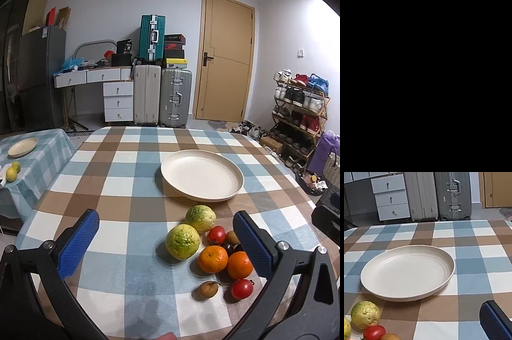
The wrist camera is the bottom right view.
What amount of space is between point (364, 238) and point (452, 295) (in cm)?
42.6

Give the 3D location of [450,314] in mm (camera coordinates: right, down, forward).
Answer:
(41, 97, 303)

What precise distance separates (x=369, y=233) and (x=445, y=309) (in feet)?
1.596

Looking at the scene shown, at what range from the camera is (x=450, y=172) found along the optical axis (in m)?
2.108

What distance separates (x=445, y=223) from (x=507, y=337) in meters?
0.628

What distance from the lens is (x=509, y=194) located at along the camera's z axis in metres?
2.799

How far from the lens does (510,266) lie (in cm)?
40.4

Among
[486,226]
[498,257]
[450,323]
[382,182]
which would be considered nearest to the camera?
[450,323]

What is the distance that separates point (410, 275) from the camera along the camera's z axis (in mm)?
406

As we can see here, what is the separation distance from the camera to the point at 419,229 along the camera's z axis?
0.660 m

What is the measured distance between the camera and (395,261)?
456 mm

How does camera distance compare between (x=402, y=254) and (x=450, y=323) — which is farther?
(x=402, y=254)

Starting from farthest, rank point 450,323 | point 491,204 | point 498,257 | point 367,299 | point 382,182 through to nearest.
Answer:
point 491,204 > point 382,182 > point 498,257 > point 367,299 > point 450,323

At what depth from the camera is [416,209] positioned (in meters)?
2.363

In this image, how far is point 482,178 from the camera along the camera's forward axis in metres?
2.710

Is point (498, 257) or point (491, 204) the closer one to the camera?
point (498, 257)

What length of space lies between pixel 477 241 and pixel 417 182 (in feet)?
6.185

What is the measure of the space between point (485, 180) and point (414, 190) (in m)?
1.265

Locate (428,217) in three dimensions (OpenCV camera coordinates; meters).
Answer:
(0.013, -0.506, 2.424)

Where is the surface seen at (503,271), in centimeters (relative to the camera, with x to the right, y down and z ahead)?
(16.8, 3.4, 39.1)

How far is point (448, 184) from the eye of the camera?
2.183m

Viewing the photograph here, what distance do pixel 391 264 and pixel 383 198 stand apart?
2039mm
